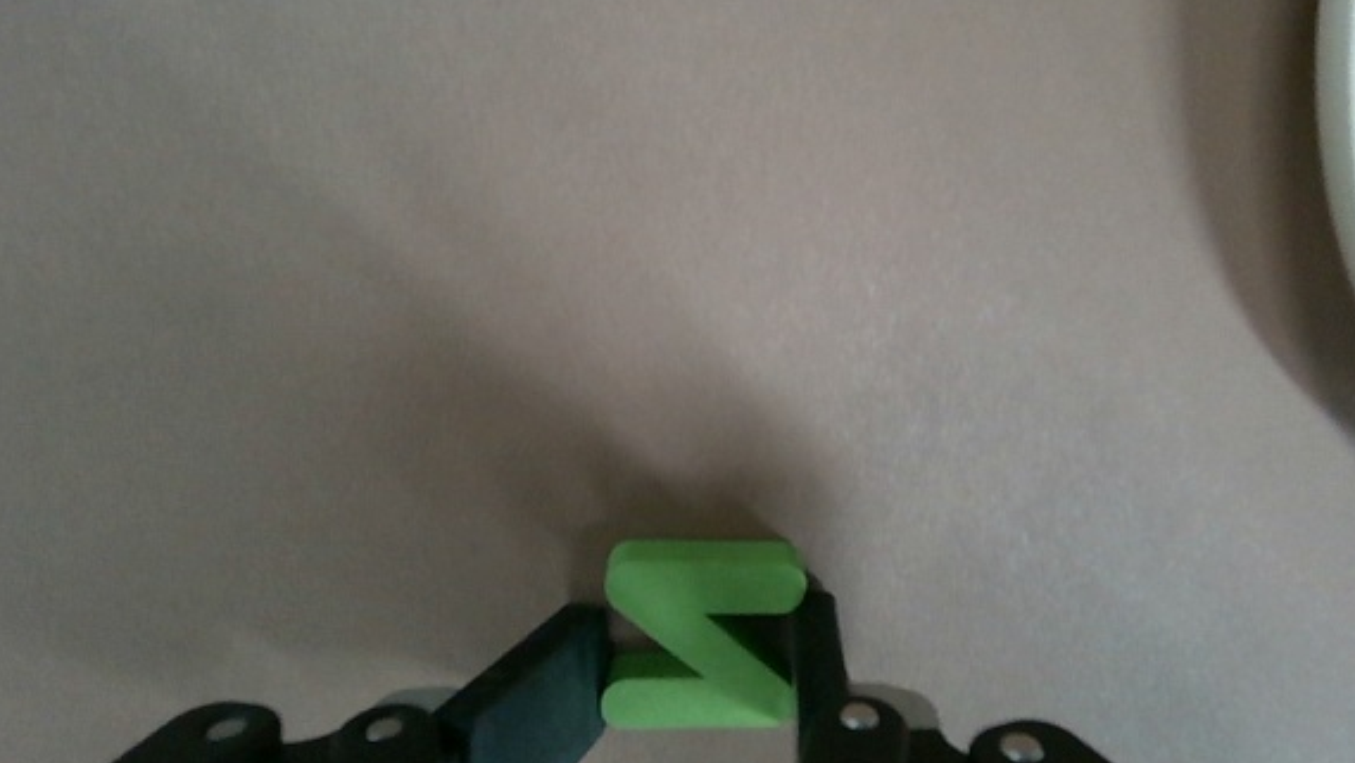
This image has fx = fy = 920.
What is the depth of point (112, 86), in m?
0.128
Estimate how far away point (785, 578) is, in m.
0.145
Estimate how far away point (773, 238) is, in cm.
14.4
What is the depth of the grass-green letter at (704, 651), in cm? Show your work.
Actual span ≈ 3.1 cm
Edges: (704, 540), (704, 726)
Span in the image = 726 − 540 = 186 px
Depth = focal length × actual span ÷ span in the image = 920 × 3.1 ÷ 186 = 15.3 cm
